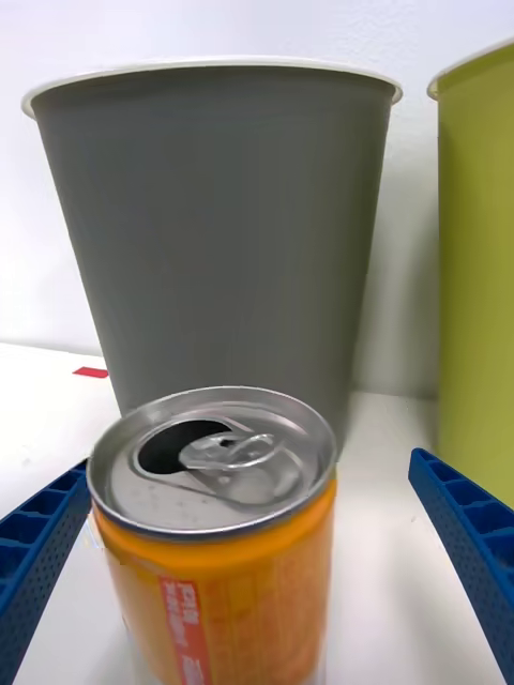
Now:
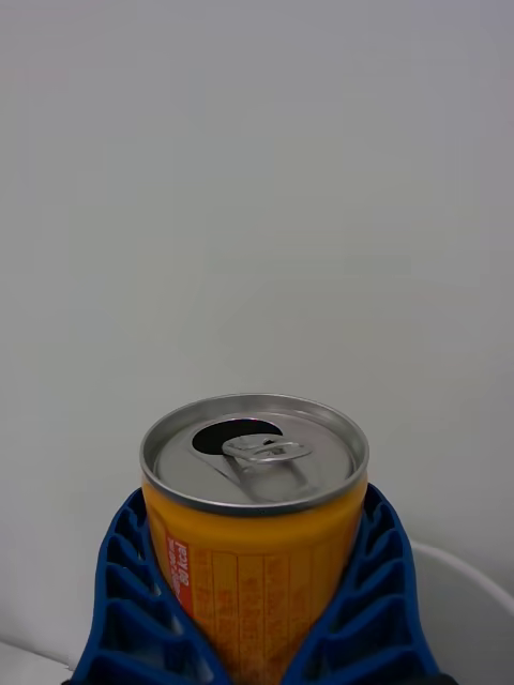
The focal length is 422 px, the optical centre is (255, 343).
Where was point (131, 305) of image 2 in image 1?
out of view
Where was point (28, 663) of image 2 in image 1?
out of view
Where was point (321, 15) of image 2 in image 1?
out of view
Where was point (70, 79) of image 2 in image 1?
out of view
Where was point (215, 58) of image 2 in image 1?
out of view
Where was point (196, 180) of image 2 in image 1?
out of view
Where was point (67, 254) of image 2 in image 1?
out of view
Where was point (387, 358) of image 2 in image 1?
out of view
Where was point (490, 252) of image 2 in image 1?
out of view
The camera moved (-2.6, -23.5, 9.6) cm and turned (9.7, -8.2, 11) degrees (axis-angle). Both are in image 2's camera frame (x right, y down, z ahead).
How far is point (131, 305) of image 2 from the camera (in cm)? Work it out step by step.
Match in image 1: out of view, so can't triangulate
Estimated depth ≈ 29.5 cm
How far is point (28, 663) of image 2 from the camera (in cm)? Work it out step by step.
Match in image 1: out of view, so can't triangulate
Estimated depth ≈ 52.8 cm
